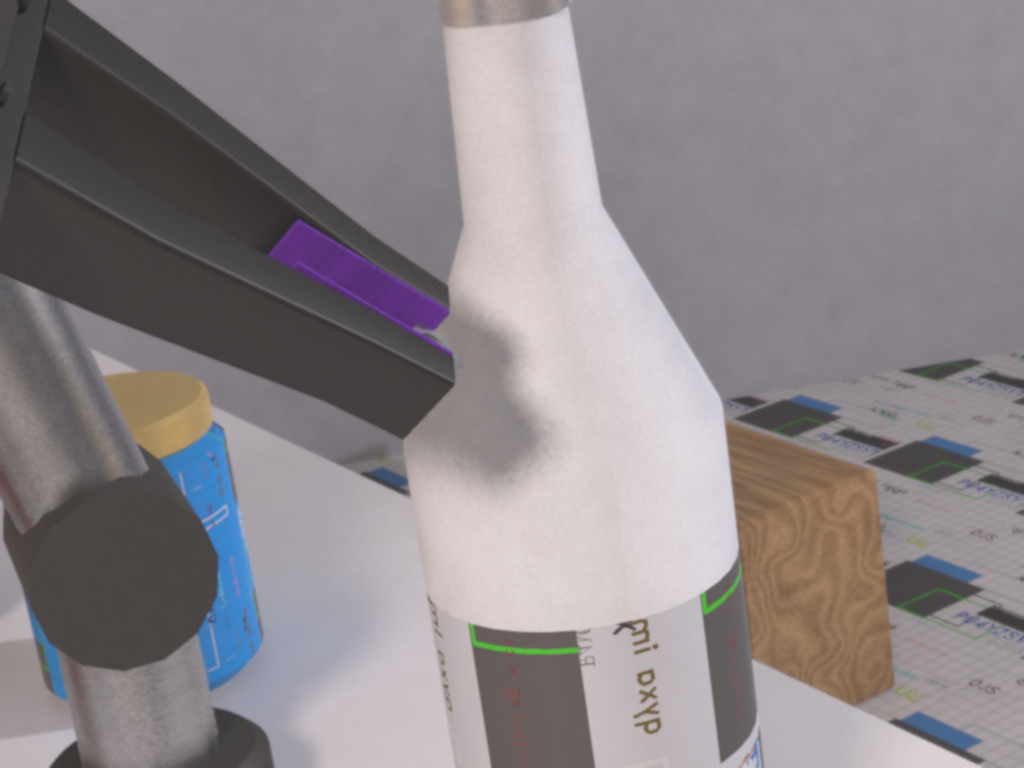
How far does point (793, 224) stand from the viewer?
11.067ft

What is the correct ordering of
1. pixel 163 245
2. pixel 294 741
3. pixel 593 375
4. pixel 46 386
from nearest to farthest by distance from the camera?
pixel 163 245, pixel 593 375, pixel 46 386, pixel 294 741

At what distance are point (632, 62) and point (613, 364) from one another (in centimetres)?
282.6

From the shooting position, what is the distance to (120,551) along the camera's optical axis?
66.2cm

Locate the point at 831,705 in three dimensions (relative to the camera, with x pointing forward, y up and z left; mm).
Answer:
(759, -111, -111)

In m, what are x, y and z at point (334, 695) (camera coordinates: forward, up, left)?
(0.820, -0.117, 0.066)

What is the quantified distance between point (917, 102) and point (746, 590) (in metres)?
1.264

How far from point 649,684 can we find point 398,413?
116 millimetres

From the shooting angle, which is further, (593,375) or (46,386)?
(46,386)

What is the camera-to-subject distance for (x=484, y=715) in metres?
0.513

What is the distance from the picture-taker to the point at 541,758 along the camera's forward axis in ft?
1.664

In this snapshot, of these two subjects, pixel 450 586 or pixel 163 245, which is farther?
pixel 450 586

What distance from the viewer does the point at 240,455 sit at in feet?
3.569

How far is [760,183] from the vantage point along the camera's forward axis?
3347 mm

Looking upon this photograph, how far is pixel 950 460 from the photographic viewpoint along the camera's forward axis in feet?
10.117

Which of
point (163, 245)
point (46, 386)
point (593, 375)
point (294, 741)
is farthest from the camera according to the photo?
point (294, 741)

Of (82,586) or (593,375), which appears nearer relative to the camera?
(593,375)

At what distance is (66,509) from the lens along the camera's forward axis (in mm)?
657

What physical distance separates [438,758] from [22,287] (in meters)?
0.230

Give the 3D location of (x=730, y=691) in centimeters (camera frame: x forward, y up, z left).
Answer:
(51.6, -7.2, -5.2)

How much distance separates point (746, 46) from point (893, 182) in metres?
0.319

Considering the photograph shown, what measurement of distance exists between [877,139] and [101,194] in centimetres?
305.7

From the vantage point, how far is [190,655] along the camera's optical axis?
0.697m
